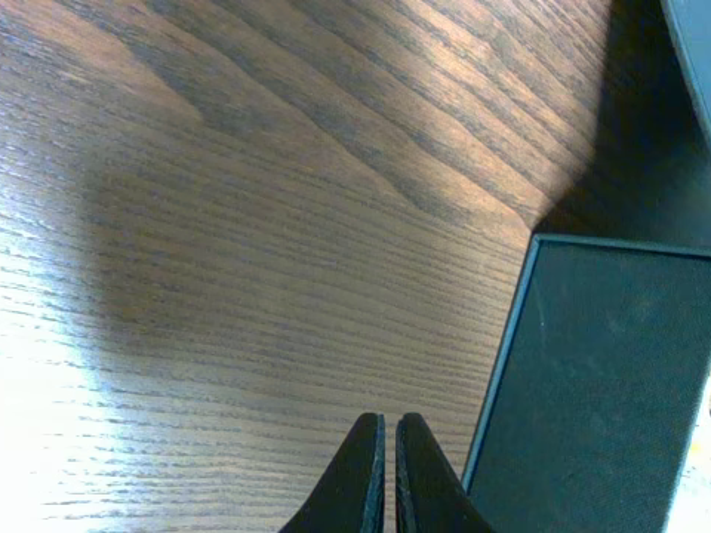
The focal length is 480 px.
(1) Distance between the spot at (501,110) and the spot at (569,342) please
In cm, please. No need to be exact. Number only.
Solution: 10
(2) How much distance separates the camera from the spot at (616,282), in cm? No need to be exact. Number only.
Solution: 17
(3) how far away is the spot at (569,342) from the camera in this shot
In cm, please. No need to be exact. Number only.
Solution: 18
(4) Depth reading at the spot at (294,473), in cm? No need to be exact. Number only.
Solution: 17
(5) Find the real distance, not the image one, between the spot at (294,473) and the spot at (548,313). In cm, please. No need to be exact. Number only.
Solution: 12
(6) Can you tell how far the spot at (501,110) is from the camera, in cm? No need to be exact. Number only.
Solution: 19
